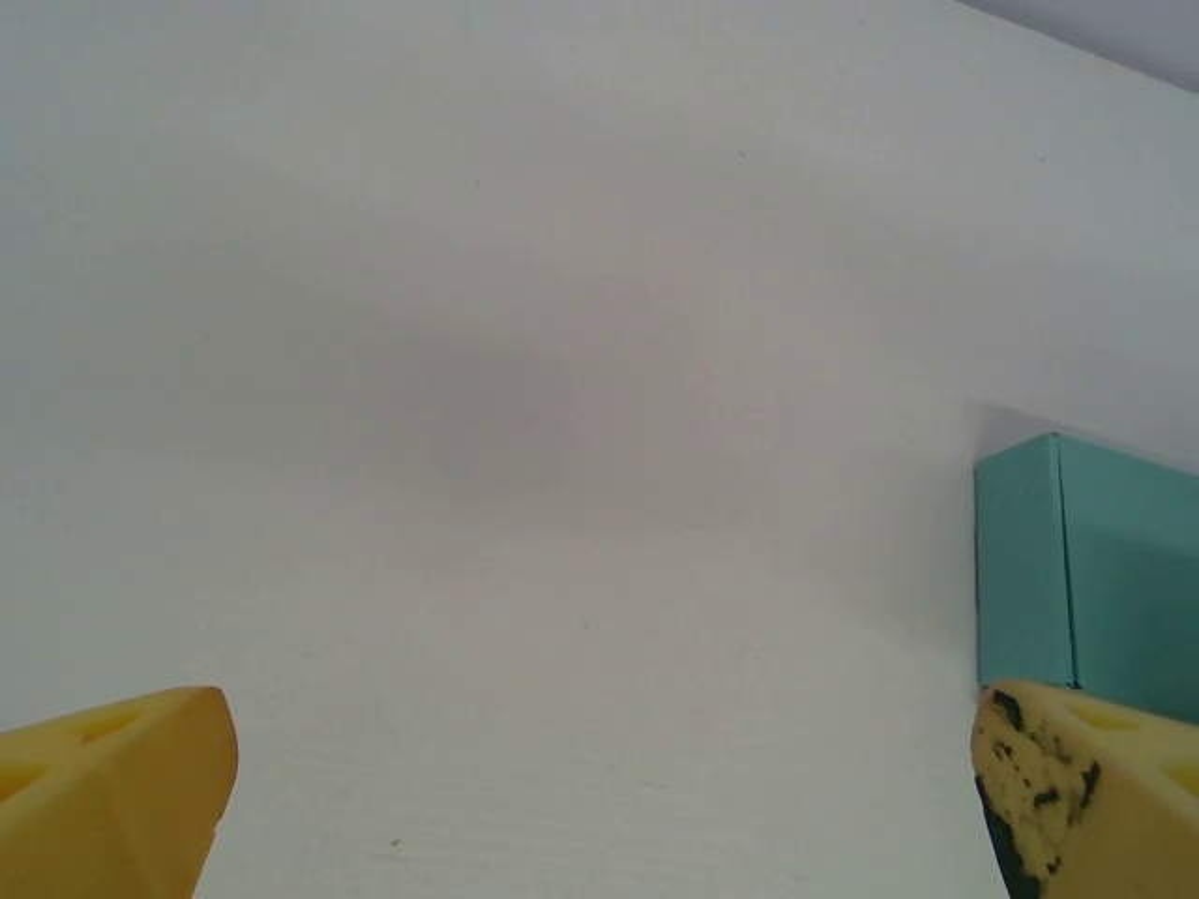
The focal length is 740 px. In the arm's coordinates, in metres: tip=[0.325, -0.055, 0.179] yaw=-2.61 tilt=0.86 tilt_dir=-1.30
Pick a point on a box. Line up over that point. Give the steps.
Box: at (1096, 572)
Spot straight below the gripper: (460, 726)
Error right in the picture ≈ 0.232 m
Error up in the picture ≈ 0.056 m
Picture right, in the arm's axes = (cos(yaw), sin(yaw)) = (cos(-2.61), sin(-2.61)) = (-0.862, -0.507)
Picture up, in the arm's axes = (-sin(yaw), cos(yaw)) = (0.507, -0.862)
Move = error right × picture right + error up × picture up = 0.232 × (-0.862, -0.507) + 0.056 × (0.507, -0.862) = (-0.172, -0.166) m
New position = tip + move = (0.325, -0.055) + (-0.172, -0.166) = (0.153, -0.221) m
Length of the move = √((-0.172)² + (-0.166)²) = 0.239 m
Lined up before moving (within 0.02 m)? 0.239 ≥ 0.02, so no
